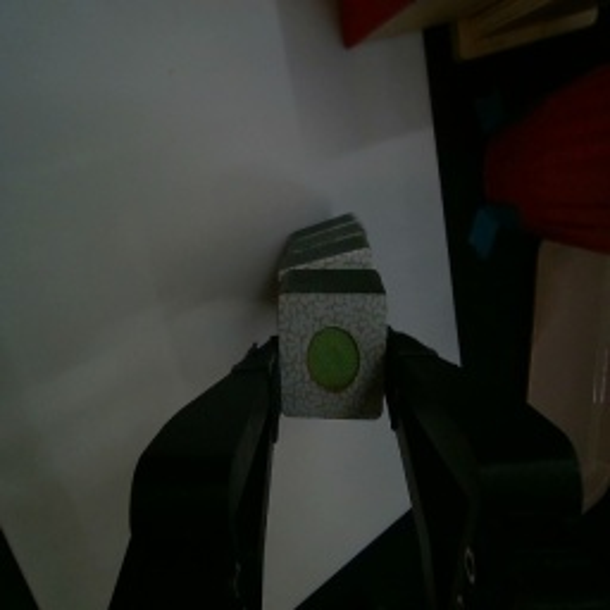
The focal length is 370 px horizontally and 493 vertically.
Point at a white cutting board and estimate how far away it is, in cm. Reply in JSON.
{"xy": [144, 215], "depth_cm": 18.2}
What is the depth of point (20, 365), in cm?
16.7
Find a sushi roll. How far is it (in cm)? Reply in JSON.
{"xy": [332, 310], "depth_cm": 12.2}
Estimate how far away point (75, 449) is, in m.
0.181
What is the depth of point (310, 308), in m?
0.122
